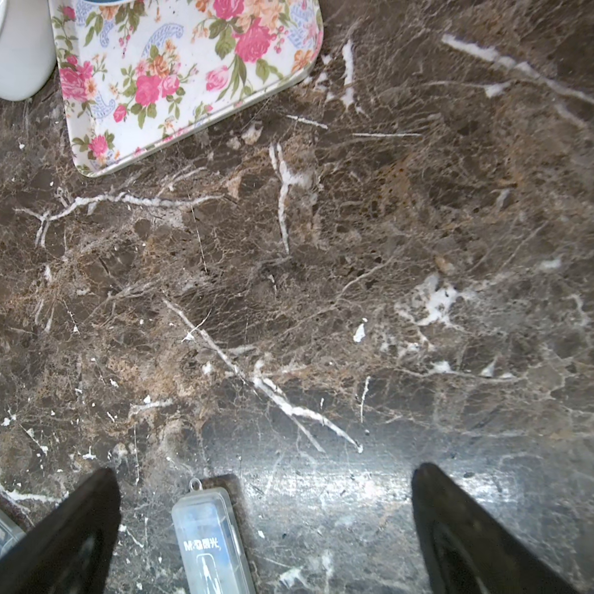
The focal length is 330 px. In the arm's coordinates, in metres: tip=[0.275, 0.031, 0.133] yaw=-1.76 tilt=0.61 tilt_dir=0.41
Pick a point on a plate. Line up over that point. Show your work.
Plate: at (163, 67)
Going straight down, the gripper lands at: (338, 386)
Offset right in the image ≈ -0.132 m
Offset up in the image ≈ 0.218 m
Image right, in the arm's axes = (cos(yaw), sin(yaw)) = (cos(-1.76), sin(-1.76)) = (-0.188, -0.982)
Image up, in the arm's axes = (-sin(yaw), cos(yaw)) = (0.982, -0.188)
Move = offset right × image right + offset up × image up = -0.132 × (-0.188, -0.982) + 0.218 × (0.982, -0.188) = (0.239, 0.089) m
Target = tip + move = (0.275, 0.031) + (0.239, 0.089) = (0.514, 0.120) m
Length of the move = √(0.239² + 0.089²) = 0.255 m
Already lined up (within 0.02 m)? 0.255 ≥ 0.02, so no
